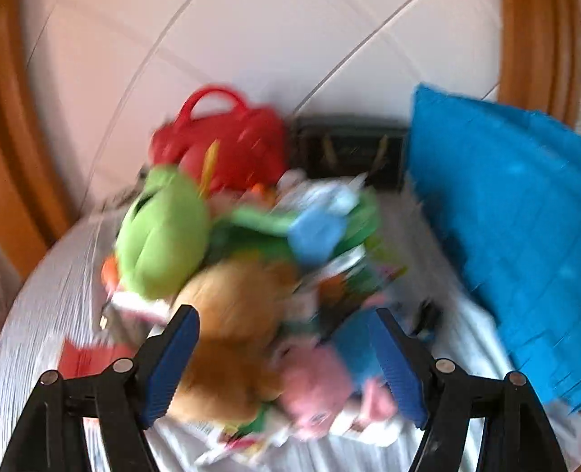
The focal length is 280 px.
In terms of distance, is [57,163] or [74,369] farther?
[57,163]

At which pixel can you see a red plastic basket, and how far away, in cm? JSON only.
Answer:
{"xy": [233, 144], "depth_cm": 51.2}

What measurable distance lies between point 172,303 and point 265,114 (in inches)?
16.02

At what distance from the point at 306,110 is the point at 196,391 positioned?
27.37 inches

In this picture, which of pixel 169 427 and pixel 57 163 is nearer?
pixel 169 427

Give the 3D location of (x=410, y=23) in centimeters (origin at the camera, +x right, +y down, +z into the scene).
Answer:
(33.4, -57.5, 53.6)

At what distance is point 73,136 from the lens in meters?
0.609

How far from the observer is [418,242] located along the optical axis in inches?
19.92

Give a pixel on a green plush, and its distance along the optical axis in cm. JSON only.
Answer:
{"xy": [161, 234], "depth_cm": 24.8}

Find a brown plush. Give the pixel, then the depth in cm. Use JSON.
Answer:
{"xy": [233, 320], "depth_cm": 23.7}

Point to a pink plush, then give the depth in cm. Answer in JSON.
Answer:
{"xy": [319, 387], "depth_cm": 24.9}

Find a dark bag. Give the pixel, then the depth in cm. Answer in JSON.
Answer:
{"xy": [350, 148], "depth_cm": 61.7}

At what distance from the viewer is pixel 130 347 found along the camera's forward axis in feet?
1.091

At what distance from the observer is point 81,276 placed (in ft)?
1.645

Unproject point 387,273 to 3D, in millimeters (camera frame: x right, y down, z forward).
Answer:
(130, 50, 354)

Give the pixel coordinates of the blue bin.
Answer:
(531, 239)

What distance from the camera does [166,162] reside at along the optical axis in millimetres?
497

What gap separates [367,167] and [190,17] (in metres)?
0.588

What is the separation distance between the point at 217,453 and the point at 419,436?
0.238 meters

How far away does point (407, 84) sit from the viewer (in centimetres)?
65.2

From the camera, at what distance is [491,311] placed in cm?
32.5

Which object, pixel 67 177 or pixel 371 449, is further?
pixel 67 177

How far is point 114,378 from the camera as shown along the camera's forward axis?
61 millimetres
